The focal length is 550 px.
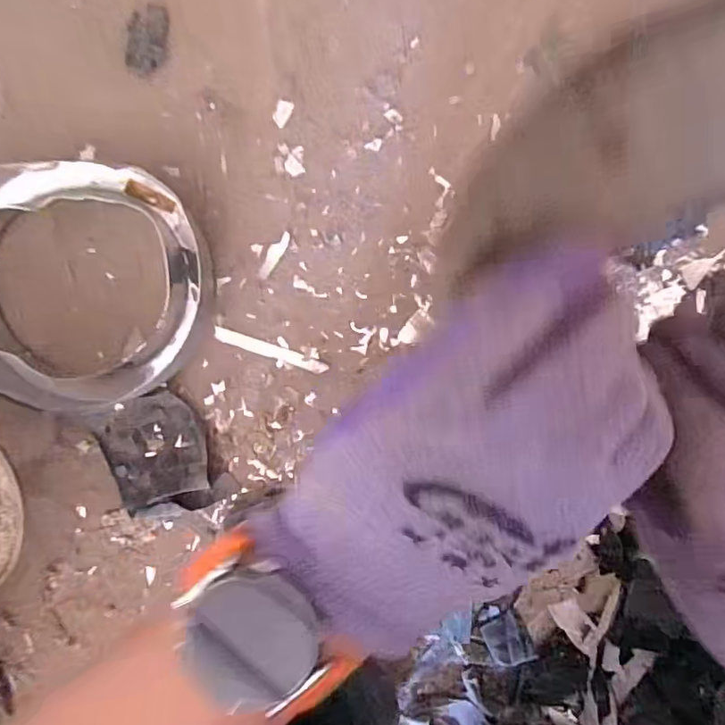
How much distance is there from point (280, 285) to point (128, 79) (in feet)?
0.643

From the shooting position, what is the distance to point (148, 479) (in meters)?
0.486

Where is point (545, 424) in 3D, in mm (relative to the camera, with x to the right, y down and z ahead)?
(44, 15, 127)

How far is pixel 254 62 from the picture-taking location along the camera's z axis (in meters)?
0.457

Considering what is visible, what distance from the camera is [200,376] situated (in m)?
0.484

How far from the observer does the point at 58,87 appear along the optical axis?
18.63 inches

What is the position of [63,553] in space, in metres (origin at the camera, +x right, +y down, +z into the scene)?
(-0.271, 0.178, 0.510)

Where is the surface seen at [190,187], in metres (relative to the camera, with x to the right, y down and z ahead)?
(-0.138, -0.140, 0.472)

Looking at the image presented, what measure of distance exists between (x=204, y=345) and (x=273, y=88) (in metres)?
0.212

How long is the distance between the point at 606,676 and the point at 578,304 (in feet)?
1.533

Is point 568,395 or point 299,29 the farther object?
point 299,29

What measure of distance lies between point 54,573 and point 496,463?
518 mm

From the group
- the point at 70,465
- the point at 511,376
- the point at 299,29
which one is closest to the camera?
the point at 511,376

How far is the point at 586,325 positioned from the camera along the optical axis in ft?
0.412

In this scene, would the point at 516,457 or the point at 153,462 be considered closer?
the point at 516,457

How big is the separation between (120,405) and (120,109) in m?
0.240

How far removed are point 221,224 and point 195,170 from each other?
4.7 centimetres

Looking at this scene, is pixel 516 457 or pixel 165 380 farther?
pixel 165 380

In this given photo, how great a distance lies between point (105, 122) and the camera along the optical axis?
0.474 m

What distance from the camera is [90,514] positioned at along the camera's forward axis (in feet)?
1.666

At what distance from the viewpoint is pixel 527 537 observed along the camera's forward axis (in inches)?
5.45

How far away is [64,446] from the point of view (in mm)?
504

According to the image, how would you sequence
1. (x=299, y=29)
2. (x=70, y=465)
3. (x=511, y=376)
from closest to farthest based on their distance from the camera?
(x=511, y=376)
(x=299, y=29)
(x=70, y=465)
